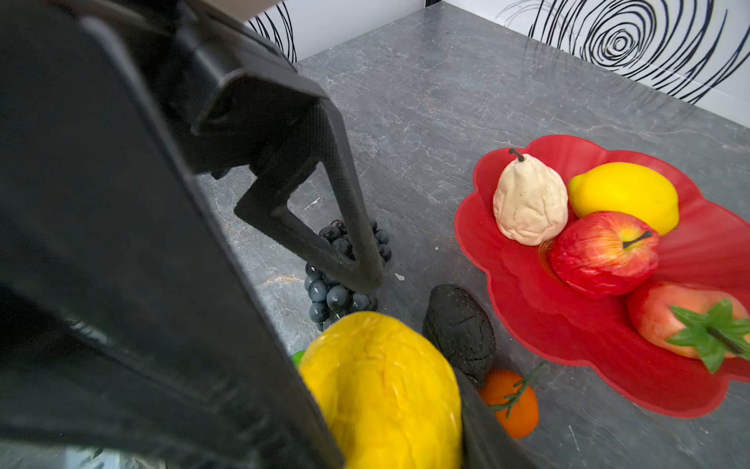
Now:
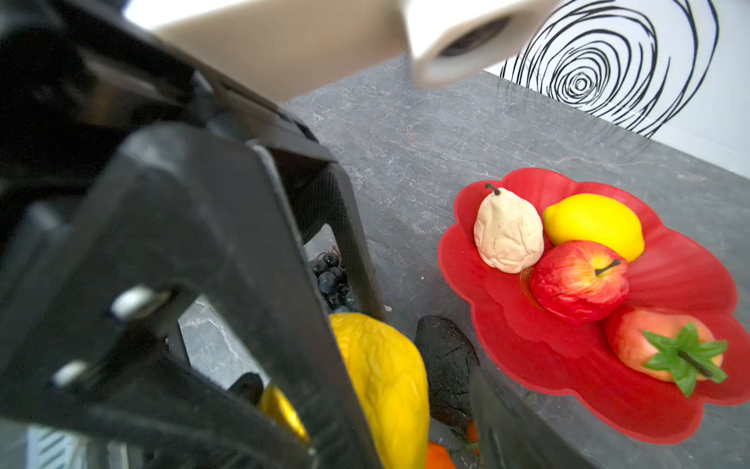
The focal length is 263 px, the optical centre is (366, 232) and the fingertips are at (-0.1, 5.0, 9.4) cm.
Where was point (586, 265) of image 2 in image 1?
[614, 237]
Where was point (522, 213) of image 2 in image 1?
[547, 182]
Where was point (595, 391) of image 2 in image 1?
[612, 364]
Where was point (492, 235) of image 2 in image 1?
[513, 204]
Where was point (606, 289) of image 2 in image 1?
[633, 262]
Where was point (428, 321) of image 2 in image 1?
[442, 290]
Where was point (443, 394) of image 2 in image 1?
[456, 359]
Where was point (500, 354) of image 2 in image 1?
[514, 325]
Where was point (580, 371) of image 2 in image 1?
[598, 344]
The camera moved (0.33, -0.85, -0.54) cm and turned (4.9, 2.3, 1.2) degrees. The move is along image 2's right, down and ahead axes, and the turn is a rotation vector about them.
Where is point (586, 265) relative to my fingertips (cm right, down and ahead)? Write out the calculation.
In image 1: (614, 237)
Lens distortion: small, but non-square pixels can throw off triangulation
Estimated depth ≈ 22.7 cm
Right of the camera ≈ 19.1 cm
Down from the camera ≈ 2.7 cm
Offset = (right, down, depth) − fingertips = (19.1, 2.7, 22.7) − (-0.1, 5.0, 9.4) = (19.2, -2.3, 13.3) cm
Is that point where the fingertips would close? no
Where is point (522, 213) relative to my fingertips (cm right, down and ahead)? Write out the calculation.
In image 1: (547, 182)
Lens distortion: small, but non-square pixels can throw off triangulation
Estimated depth ≈ 25.7 cm
Right of the camera ≈ 15.3 cm
Down from the camera ≈ -1.7 cm
Offset = (right, down, depth) − fingertips = (15.3, -1.7, 25.7) − (-0.1, 5.0, 9.4) = (15.4, -6.7, 16.3) cm
Is that point where the fingertips would close? no
